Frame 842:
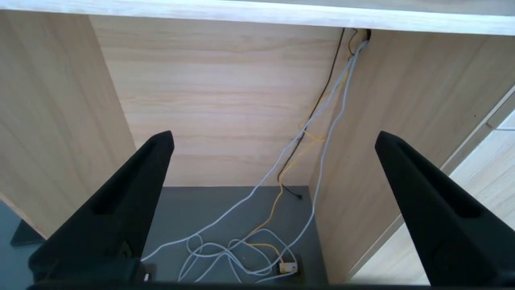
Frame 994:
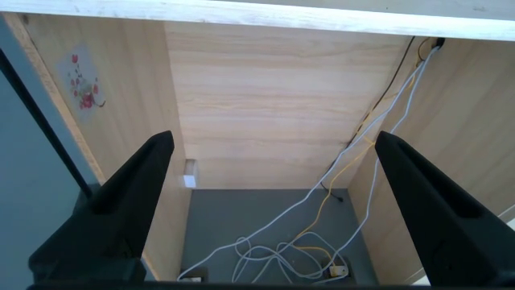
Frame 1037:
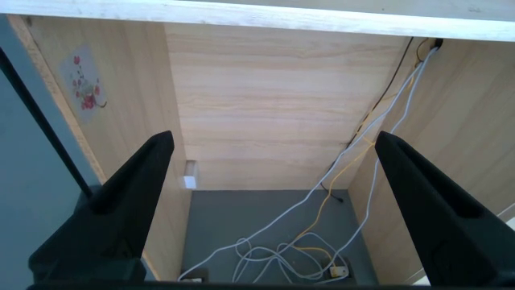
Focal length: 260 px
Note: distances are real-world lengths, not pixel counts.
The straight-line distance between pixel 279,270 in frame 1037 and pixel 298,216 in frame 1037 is 25.5 centimeters.
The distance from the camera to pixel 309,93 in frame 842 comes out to 98.5 centimeters.
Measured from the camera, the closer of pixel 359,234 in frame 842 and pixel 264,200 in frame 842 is pixel 359,234 in frame 842.
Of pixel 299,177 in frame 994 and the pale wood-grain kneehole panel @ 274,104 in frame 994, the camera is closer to the pale wood-grain kneehole panel @ 274,104 in frame 994.
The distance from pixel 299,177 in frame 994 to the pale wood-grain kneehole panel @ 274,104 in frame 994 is 45.6 centimeters.
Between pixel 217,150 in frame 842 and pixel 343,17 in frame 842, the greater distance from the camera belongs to pixel 217,150 in frame 842.
